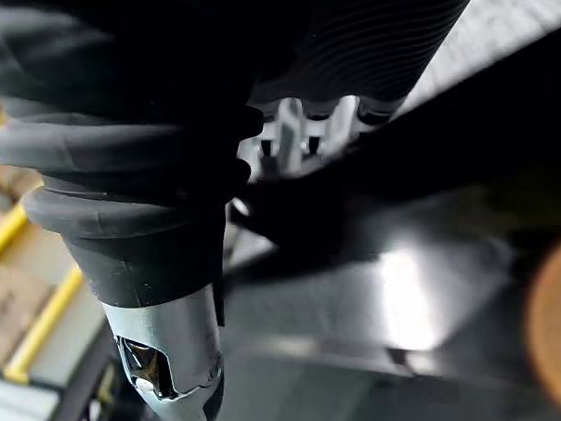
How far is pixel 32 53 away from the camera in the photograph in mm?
115

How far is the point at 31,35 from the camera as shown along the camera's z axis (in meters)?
0.112

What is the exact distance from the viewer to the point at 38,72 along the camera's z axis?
0.113 metres

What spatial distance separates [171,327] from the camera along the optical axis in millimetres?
155

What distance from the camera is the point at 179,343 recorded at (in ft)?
0.518
